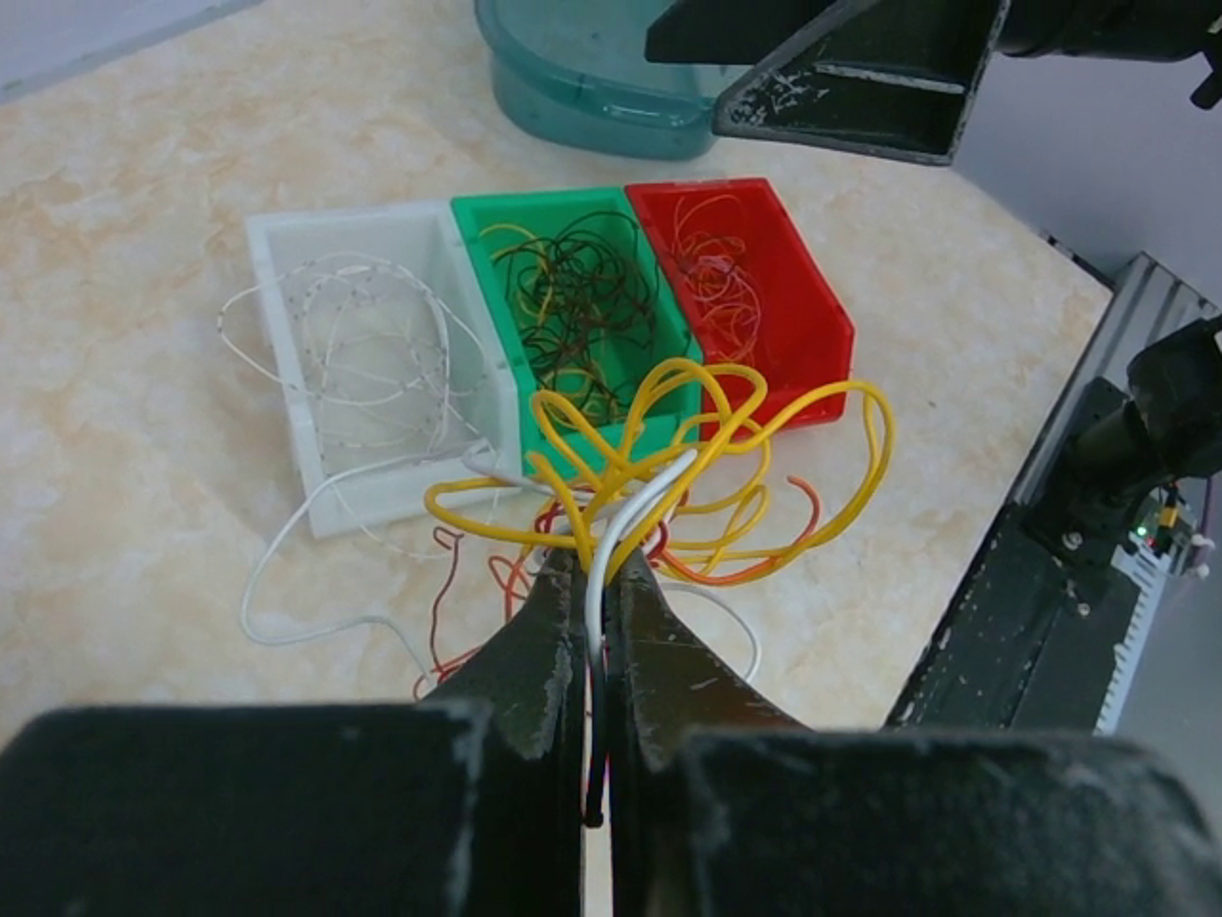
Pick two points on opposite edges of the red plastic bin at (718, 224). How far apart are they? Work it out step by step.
Actual size ~ 16.6 cm
Opposite edges: (697, 182), (805, 393)
Size in pixels = sqrt((805 - 697)**2 + (393 - 182)**2) = 237 px
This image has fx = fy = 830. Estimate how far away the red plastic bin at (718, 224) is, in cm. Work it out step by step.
Distance from the camera = focal length * actual size / size in pixels = 830 * 16.6 / 237 = 58.1 cm
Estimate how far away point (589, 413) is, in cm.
53.5
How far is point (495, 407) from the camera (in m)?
0.466
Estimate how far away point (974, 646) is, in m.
0.553
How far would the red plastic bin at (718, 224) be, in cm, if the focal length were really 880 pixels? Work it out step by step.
Distance from the camera = focal length * actual size / size in pixels = 880 * 16.6 / 237 = 61.6 cm
